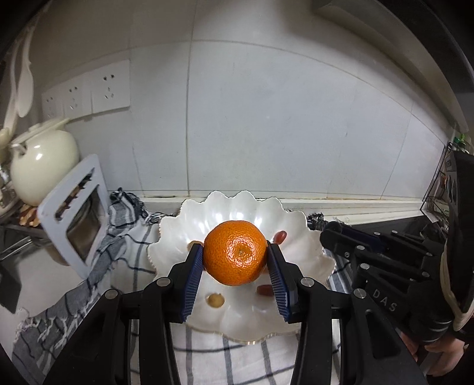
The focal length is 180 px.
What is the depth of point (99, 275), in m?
0.22
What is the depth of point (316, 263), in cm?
26.7
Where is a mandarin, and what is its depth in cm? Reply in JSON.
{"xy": [234, 246], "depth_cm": 11.0}
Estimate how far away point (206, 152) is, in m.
0.33
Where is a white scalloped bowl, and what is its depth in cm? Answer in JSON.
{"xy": [249, 317], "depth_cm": 21.9}
